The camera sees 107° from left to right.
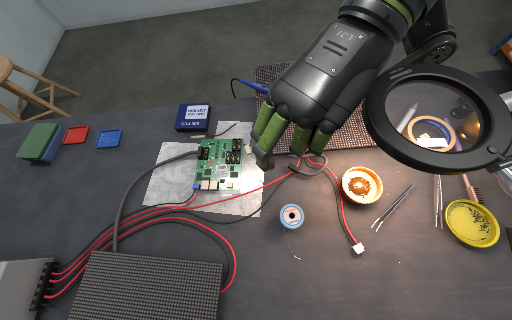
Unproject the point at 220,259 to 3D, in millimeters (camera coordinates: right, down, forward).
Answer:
(-64, 180, 346)

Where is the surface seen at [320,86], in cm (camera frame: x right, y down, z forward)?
(5.4, -6.1, 15.9)

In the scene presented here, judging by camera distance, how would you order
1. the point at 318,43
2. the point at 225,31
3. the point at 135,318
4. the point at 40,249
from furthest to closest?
the point at 225,31, the point at 40,249, the point at 135,318, the point at 318,43

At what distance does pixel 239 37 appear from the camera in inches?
66.82

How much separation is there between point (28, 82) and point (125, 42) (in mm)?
888

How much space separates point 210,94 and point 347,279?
145.3 cm

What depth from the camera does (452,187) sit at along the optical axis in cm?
35.0

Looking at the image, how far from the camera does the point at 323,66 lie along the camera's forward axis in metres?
0.16

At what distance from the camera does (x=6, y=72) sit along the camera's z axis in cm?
114.0

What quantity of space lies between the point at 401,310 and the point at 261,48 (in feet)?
5.83

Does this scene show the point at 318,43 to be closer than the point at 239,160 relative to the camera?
Yes

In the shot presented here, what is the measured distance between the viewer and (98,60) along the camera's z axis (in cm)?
178.4

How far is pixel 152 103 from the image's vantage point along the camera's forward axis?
150.8 cm

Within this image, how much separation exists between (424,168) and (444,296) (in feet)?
0.82

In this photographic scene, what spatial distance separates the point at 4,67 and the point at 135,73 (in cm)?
72.0

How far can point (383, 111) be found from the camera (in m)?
0.22

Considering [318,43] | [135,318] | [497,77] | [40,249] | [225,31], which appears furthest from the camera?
[225,31]

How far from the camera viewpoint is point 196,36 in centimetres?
176.6

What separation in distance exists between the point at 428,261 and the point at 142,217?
1.706ft

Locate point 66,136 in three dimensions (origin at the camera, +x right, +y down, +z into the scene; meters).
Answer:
(-0.485, -0.060, 0.489)

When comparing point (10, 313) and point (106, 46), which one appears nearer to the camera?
point (10, 313)

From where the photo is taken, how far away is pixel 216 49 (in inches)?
65.72

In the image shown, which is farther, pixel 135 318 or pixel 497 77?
pixel 497 77
